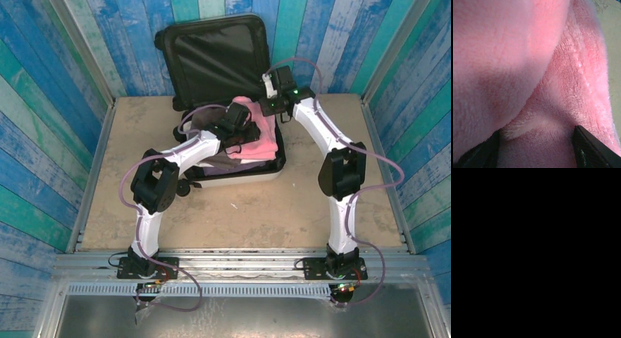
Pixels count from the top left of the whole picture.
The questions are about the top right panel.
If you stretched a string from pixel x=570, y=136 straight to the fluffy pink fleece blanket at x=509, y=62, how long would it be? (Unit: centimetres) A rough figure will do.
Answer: Roughly 6 centimetres
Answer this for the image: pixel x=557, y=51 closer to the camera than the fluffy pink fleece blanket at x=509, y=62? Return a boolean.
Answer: False
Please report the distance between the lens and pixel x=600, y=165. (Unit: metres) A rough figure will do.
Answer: Roughly 0.05 metres
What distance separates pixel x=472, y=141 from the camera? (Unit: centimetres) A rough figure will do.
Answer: Roughly 6 centimetres
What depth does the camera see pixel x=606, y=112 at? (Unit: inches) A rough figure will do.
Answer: Roughly 4 inches
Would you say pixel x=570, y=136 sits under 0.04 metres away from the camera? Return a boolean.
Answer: False
